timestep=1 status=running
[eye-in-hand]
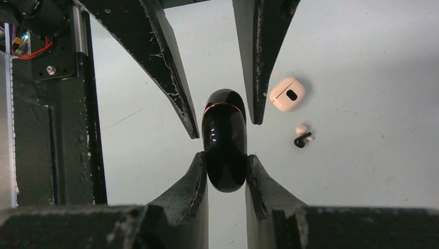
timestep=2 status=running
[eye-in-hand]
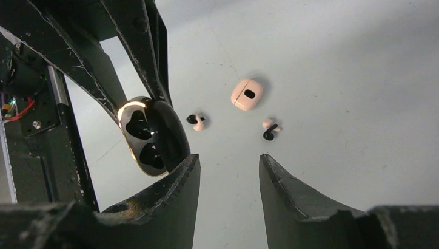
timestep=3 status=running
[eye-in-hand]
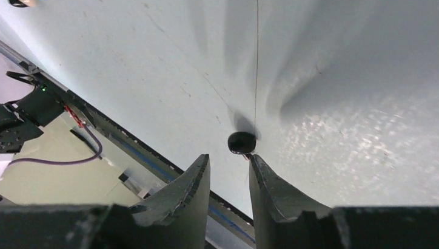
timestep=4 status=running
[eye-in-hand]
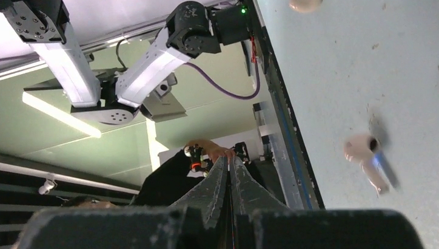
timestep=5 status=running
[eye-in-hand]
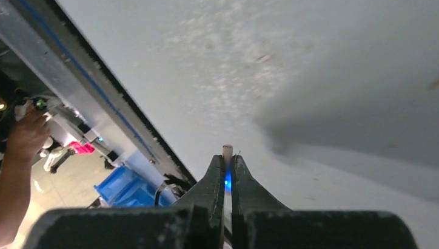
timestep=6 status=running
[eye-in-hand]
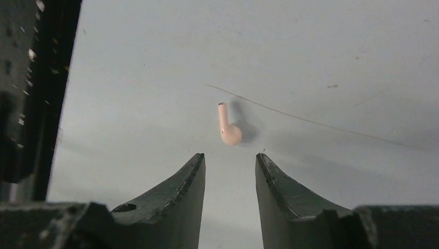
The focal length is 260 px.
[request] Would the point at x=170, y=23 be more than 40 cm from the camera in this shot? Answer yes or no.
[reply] no
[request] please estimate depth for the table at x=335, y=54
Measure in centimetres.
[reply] Roughly 18.6 cm.
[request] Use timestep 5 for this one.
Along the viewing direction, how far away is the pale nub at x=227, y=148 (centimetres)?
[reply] Looks like 14.2 cm.
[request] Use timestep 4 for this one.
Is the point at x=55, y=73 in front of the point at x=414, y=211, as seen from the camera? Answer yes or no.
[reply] no
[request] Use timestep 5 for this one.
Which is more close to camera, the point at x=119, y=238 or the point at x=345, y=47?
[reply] The point at x=119, y=238, I think.
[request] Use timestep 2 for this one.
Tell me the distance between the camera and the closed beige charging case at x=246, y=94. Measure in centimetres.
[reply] Looks like 44.3 cm.
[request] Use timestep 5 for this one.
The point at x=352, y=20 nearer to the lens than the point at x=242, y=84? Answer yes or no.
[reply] yes
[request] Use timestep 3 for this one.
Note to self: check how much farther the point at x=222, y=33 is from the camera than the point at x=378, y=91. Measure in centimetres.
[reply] 3.1 cm more distance.
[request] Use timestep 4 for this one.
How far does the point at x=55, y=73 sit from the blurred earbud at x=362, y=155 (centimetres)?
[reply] Just about 54.3 cm.
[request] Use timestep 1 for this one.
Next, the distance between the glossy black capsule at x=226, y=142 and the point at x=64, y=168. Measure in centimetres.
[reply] Approximately 39.5 cm.
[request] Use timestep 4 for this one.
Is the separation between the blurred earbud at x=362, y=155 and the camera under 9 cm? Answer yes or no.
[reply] no
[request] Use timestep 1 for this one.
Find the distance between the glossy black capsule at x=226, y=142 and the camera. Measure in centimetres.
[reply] Maybe 12.7 cm.
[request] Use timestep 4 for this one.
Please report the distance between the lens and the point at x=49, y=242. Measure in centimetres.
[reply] About 3.2 cm from the camera.
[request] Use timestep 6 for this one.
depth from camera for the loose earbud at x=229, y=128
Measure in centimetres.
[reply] Its depth is about 19.3 cm.
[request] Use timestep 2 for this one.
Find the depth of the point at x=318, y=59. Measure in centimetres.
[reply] It's roughly 45.6 cm from the lens.
